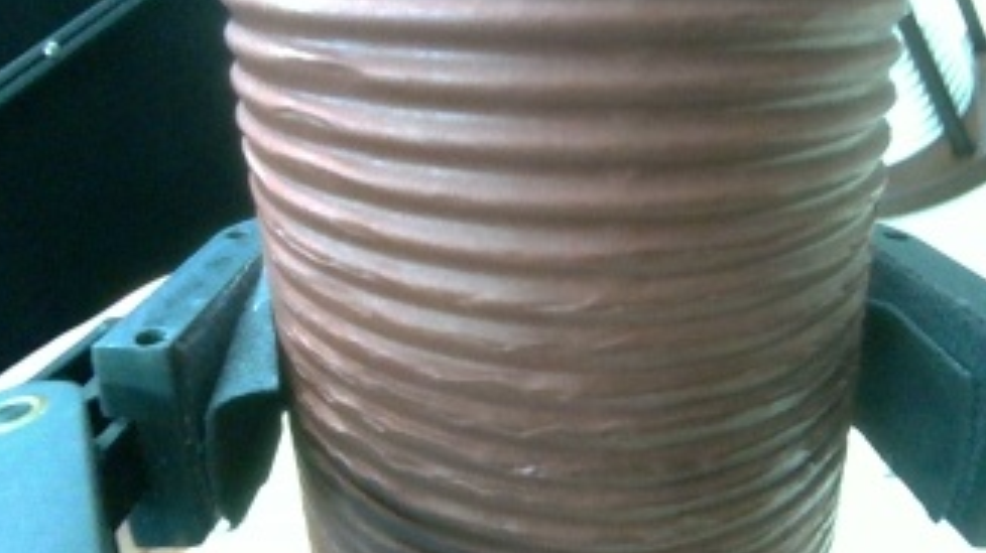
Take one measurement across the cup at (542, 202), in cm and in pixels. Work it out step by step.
True span ≈ 6.2 cm
Edge pixels: (258, 202), (875, 202)
Span in pixels = 875 - 258 = 617 px
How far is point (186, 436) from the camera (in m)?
0.064
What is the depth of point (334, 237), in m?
0.059
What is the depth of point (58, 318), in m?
1.332
